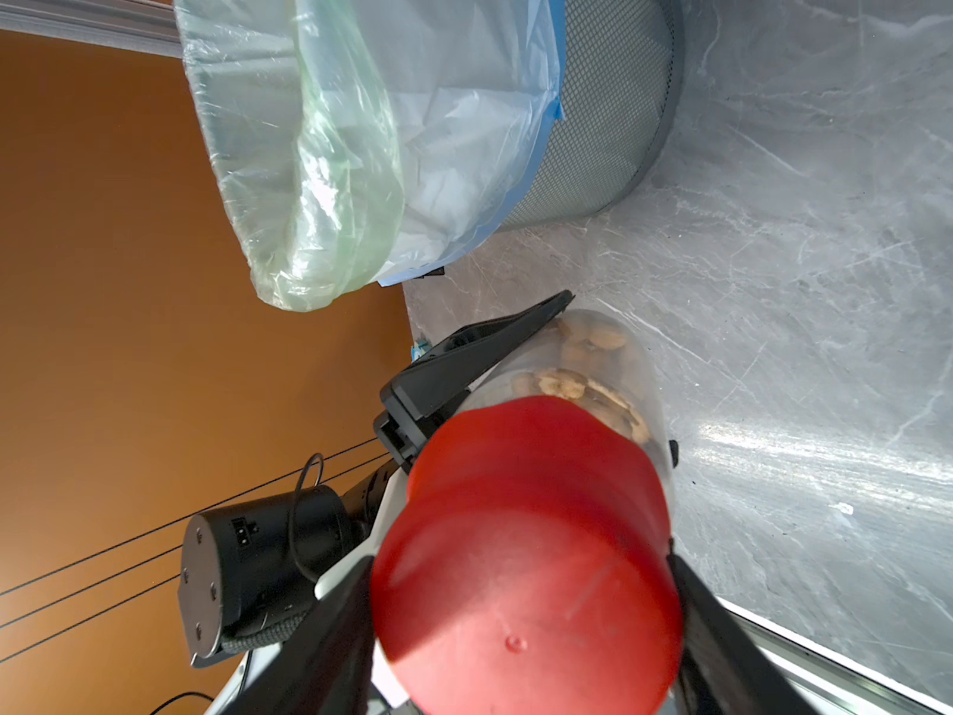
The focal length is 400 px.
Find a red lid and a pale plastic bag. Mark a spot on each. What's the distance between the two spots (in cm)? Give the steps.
Red lid: pixel (522, 589), depth ≈ 7.5 cm
Pale plastic bag: pixel (375, 110), depth ≈ 14.5 cm
Offset in the image plane ≈ 13.3 cm
Depth offset = 14.5 − 7.5 = 7.0 cm
Straight-line distance = √(offset in the image plane² + depth offset²) = √(13.3² + 7.0²) = 15.0 cm
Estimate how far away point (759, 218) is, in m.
0.29
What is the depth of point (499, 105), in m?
0.19
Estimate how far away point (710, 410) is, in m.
0.35
